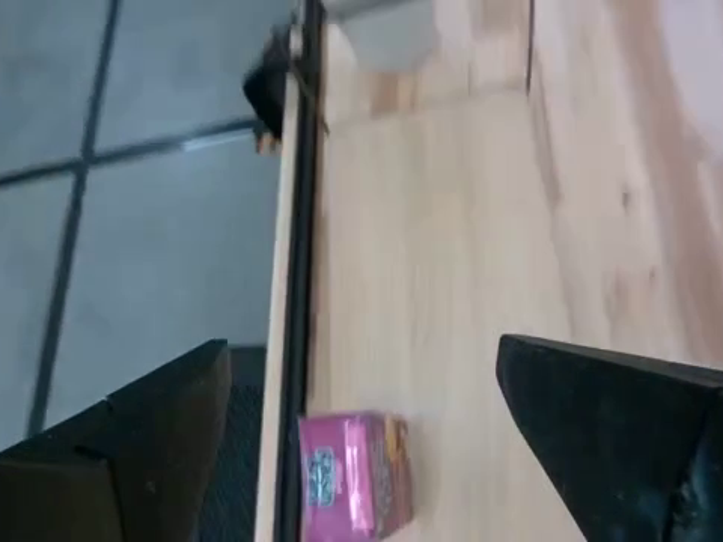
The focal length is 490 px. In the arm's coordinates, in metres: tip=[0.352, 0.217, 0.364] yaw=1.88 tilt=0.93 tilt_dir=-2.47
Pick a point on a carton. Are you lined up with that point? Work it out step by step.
Carton: pixel (353, 475)
Spot straight below the gripper: (515, 484)
Offset right in the image ≈ -0.077 m
Offset up in the image ≈ -0.002 m
Image right, in the arm's axes = (cos(yaw), sin(yaw)) = (cos(1.88), sin(1.88)) = (-0.304, 0.953)
Image up, in the arm's axes = (-sin(yaw), cos(yaw)) = (-0.953, -0.304)
Move = offset right × image right + offset up × image up = -0.077 × (-0.304, 0.953) + (-0.002) × (-0.953, -0.304) = (0.025, -0.073) m
New position = tip + move = (0.352, 0.217) + (0.025, -0.073) = (0.377, 0.144) m
Distance to move = √(0.025² + (-0.073)²) = 0.077 m
Lined up (within 0.02 m)? 0.077 ≥ 0.02, so no
